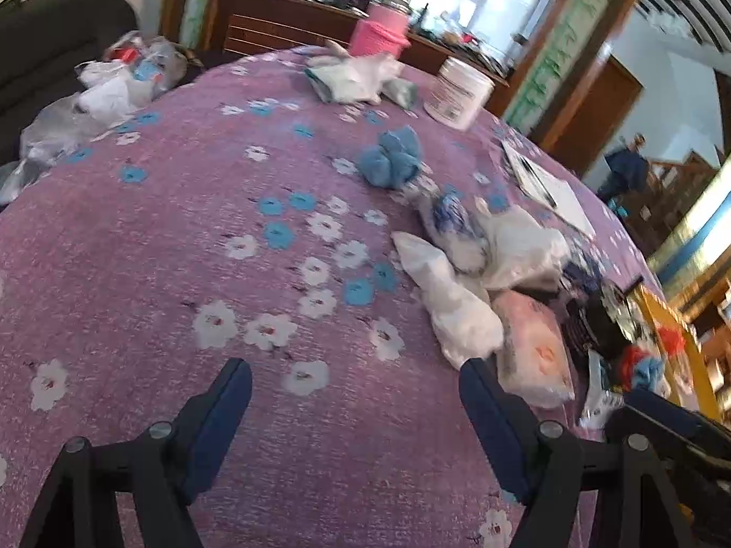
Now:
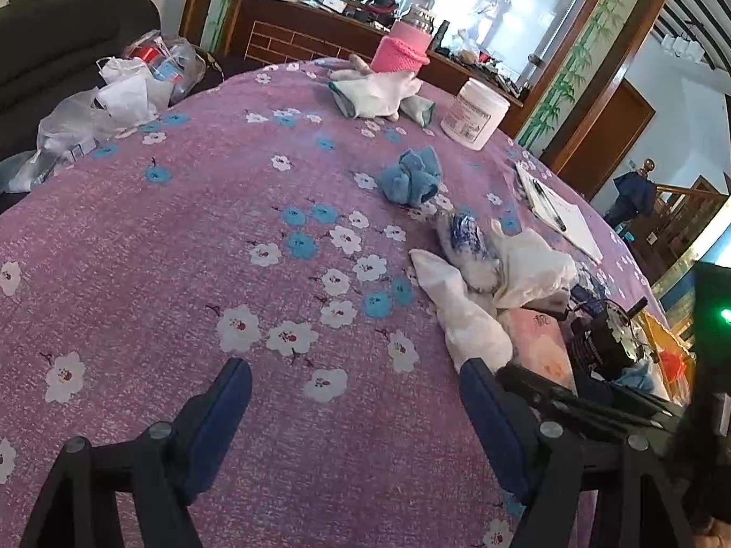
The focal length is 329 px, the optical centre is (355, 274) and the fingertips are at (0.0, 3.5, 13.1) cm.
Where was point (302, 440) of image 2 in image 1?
[284, 436]
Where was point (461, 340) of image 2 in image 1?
[448, 324]
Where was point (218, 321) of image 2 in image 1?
[194, 319]
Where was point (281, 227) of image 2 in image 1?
[257, 218]
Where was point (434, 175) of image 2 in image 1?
[414, 156]
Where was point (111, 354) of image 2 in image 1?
[91, 358]
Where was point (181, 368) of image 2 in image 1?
[158, 368]
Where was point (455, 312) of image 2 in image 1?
[441, 295]
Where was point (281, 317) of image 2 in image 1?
[258, 310]
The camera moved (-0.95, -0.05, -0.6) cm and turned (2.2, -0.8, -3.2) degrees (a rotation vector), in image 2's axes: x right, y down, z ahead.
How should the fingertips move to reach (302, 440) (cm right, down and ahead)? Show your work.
Match in image 1: (284, 436)
Lens distortion: too large to triangulate
Depth ≈ 12.9 cm
Right of the camera ≈ -2.3 cm
Down from the camera ≈ 7.3 cm
Offset = (right, down, depth) - fingertips = (-2.3, 7.3, 12.9) - (0.0, 3.5, 13.1) = (-2.3, 3.8, -0.2) cm
Between the fingers? no
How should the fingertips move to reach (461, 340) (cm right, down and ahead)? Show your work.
Match in image 1: (448, 324)
Lens distortion: too large to triangulate
Depth ≈ 17.1 cm
Right of the camera ≈ 5.8 cm
Down from the camera ≈ 3.6 cm
Offset = (right, down, depth) - fingertips = (5.8, 3.6, 17.1) - (0.0, 3.5, 13.1) = (5.8, 0.1, 4.0) cm
Between the fingers? no
